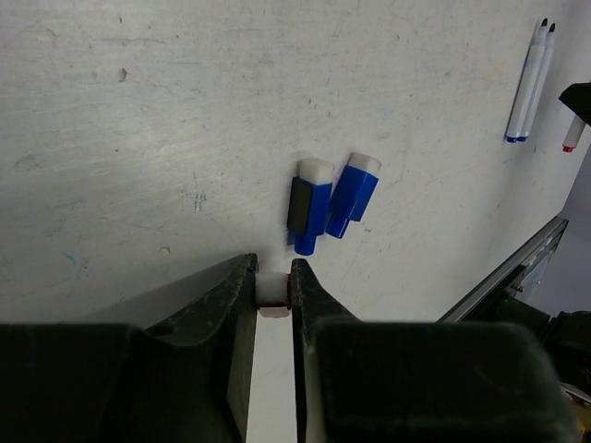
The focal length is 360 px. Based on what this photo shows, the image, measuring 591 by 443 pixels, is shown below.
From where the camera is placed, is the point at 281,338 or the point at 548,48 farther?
the point at 548,48

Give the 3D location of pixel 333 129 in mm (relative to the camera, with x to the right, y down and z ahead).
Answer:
(19, -41, 155)

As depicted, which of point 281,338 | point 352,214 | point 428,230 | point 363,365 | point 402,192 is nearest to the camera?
point 363,365

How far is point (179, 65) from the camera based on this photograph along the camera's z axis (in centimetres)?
10.2

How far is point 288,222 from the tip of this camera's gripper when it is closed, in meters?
0.02

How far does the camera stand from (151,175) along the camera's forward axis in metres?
0.11

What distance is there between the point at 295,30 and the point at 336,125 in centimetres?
4.4

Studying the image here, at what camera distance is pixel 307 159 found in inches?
5.82

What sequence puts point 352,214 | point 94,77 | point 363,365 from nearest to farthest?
point 363,365 < point 94,77 < point 352,214

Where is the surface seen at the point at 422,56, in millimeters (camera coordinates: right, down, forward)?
(66, -83, 177)

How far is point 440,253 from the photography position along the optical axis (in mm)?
299

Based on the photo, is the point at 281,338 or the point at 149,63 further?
the point at 281,338

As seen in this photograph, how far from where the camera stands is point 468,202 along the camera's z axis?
295 mm

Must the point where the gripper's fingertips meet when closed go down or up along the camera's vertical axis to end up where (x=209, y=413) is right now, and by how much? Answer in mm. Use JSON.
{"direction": "down", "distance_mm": 19}

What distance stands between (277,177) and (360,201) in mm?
44

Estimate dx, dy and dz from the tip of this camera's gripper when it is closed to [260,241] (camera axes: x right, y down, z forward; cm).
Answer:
(-0.6, -1.0, 0.1)

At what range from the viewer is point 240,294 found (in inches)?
4.03

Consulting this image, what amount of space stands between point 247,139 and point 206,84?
0.079ft

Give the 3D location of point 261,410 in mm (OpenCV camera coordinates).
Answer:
(-15, 105, 204)

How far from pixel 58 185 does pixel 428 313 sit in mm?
324

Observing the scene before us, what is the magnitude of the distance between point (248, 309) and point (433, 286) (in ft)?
0.81

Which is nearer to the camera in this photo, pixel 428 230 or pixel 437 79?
pixel 437 79

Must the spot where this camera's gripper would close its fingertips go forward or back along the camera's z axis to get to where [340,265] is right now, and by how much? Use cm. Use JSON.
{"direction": "forward", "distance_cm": 5.1}

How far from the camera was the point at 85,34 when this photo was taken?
0.09 m

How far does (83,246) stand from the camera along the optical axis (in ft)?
0.34

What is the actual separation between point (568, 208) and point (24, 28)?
794mm

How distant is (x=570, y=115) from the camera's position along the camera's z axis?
40.8 centimetres
